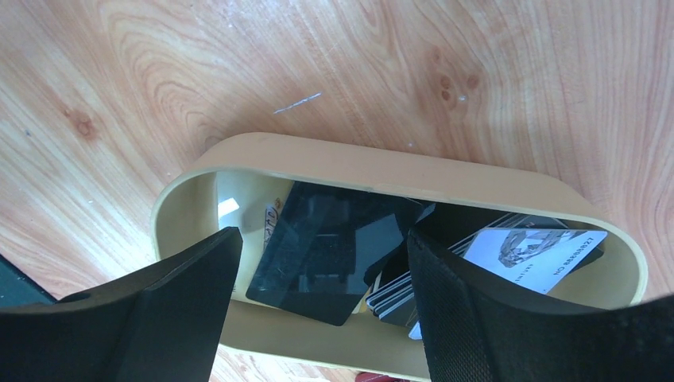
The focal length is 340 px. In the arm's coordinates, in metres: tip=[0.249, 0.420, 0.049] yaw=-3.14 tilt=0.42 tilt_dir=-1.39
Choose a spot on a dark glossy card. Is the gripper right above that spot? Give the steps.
Dark glossy card: pixel (342, 227)
Going straight down, the gripper lands at: (320, 232)
Gap right in the picture: about 0.010 m
Gap up in the picture: about 0.003 m
Picture right, in the arm's axes = (cos(yaw), sin(yaw)) = (cos(-3.14), sin(-3.14)) = (-1.000, -0.002)
Picture up, in the arm's axes = (-sin(yaw), cos(yaw)) = (0.002, -1.000)
Move = gap right * picture right + gap up * picture up = 0.010 * (-1.000, -0.002) + 0.003 * (0.002, -1.000) = (-0.010, -0.003) m
Target = tip + move = (0.249, 0.420) + (-0.010, -0.003) = (0.239, 0.417) m
Length of the move = sqrt((-0.010)^2 + (-0.003)^2) = 0.010 m
Lined up (within 0.02 m)? 0.010 < 0.02, so yes
